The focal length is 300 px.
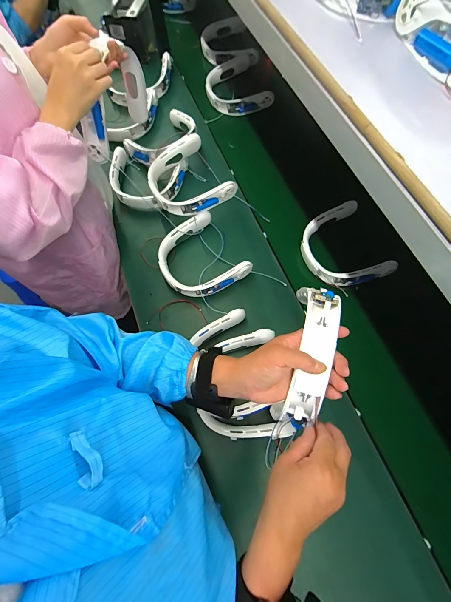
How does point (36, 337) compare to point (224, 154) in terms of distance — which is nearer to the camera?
point (36, 337)

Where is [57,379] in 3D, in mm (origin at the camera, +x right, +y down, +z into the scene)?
(-139, 65, 244)

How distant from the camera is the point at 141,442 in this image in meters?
0.28

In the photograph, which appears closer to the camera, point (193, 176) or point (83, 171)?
point (83, 171)

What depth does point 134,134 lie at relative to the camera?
99.3 centimetres

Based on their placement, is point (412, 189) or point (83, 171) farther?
point (83, 171)

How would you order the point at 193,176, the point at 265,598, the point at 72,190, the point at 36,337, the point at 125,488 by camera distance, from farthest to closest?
the point at 193,176 → the point at 72,190 → the point at 265,598 → the point at 36,337 → the point at 125,488

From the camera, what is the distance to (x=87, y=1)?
4.186ft

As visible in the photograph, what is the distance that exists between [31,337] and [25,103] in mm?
423

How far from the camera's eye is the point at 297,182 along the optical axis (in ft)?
3.74

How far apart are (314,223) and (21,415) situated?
776mm

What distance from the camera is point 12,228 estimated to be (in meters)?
0.43

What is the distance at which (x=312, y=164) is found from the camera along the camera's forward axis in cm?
112.2

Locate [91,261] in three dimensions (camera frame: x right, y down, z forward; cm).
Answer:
(-31.5, -9.3, 69.9)

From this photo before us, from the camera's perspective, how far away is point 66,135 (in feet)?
1.61

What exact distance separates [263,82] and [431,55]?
3.034ft

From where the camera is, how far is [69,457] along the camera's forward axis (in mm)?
220

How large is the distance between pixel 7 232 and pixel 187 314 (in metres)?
0.43

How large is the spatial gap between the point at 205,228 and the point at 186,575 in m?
0.76

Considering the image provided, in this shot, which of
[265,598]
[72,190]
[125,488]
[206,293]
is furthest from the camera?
[206,293]

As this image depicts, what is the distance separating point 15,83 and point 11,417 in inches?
19.97

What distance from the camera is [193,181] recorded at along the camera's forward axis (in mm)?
945

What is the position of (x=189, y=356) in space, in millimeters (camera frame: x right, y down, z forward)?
(-49, 75, 402)
